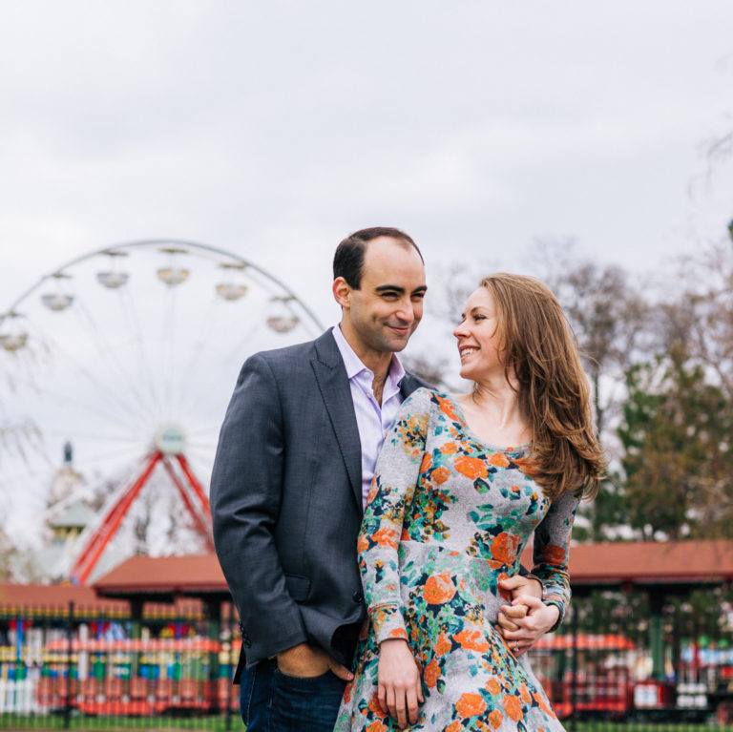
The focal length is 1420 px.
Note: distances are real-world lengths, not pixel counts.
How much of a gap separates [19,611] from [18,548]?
11817mm

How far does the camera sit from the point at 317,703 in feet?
12.4

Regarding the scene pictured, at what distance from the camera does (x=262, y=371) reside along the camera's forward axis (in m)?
4.09

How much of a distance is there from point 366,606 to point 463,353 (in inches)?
31.2

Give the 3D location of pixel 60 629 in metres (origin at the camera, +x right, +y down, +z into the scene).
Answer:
(-7.52, 6.48, 34.94)

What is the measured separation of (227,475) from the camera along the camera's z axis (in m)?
3.92

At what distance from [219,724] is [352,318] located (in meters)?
16.6

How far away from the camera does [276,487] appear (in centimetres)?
393

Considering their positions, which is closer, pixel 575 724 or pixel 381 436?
pixel 381 436

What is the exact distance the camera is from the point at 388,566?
3693mm

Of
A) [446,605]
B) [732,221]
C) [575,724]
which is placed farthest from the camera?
[575,724]

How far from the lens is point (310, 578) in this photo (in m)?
3.84

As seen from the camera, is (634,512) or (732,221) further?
(634,512)

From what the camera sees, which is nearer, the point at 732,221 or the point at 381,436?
the point at 381,436

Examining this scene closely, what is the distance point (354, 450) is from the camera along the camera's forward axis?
3.99 metres

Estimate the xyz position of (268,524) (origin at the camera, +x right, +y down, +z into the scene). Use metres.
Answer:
(-0.27, 0.44, 3.90)

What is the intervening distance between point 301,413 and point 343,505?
31 cm

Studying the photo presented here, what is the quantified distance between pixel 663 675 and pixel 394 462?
20005 millimetres

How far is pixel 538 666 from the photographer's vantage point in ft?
71.8

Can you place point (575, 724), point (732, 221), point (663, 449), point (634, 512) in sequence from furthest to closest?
1. point (634, 512)
2. point (663, 449)
3. point (575, 724)
4. point (732, 221)

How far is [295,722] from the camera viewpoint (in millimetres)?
3801

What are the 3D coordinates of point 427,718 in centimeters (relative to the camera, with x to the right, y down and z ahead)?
(15, 89, 360)

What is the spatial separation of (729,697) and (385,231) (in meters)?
18.4
